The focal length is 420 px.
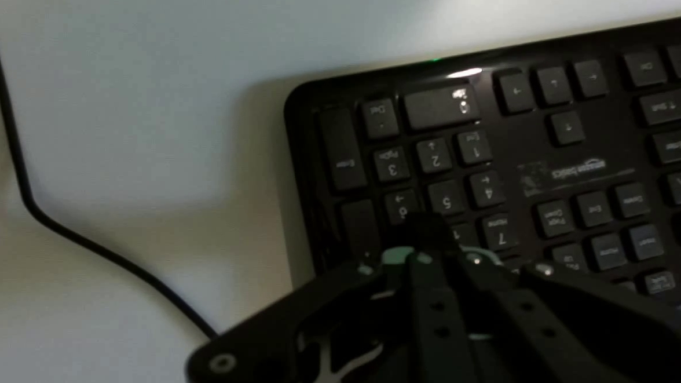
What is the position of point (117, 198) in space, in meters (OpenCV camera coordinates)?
(-0.095, 0.003, 0.182)

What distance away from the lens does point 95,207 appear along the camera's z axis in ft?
0.592

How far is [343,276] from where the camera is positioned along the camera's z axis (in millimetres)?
117

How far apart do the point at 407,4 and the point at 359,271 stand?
0.482 ft

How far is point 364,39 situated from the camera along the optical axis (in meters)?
0.203

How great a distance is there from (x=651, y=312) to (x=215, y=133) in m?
0.167

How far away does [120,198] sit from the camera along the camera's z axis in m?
0.182

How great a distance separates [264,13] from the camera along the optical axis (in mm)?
198

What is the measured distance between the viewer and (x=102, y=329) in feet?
0.579

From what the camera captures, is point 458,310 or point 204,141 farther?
point 204,141

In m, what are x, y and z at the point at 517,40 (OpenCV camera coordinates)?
(0.088, -0.075, 0.212)

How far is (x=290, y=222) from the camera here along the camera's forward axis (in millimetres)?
190

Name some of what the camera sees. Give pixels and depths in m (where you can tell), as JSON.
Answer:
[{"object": "keyboard", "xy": [572, 131], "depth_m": 0.190}, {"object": "thin black cable", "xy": [86, 243]}]

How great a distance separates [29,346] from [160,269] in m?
0.058

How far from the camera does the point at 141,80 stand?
18.8 cm

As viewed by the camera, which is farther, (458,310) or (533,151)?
(533,151)

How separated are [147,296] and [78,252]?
0.110ft
